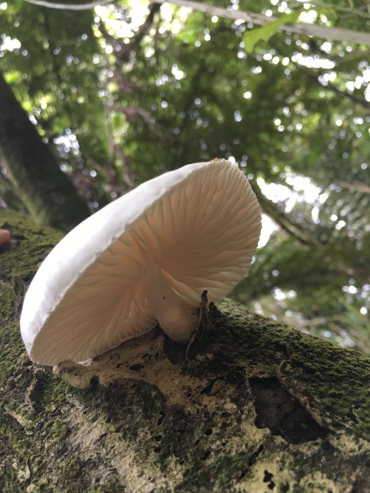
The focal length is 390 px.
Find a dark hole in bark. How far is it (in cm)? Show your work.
Pixel: (282, 412)
Edges: (249, 381), (314, 439)
Size in the image = √((314 - 249)² + (439 - 381)²) = 87 px
Real size ≈ 2.6 cm
Depth = focal length · real size / size in the image = 390 · 2.6 / 87 = 11.7 cm
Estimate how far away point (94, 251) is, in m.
0.105
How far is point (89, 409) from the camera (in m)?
0.136
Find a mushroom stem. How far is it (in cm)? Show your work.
Pixel: (169, 307)
Edges: (148, 270), (189, 340)
Size in the image = √((189 - 148)² + (340 - 270)²) = 81 px
Real size ≈ 3.1 cm
Depth = focal length · real size / size in the image = 390 · 3.1 / 81 = 14.9 cm
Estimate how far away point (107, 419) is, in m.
0.130
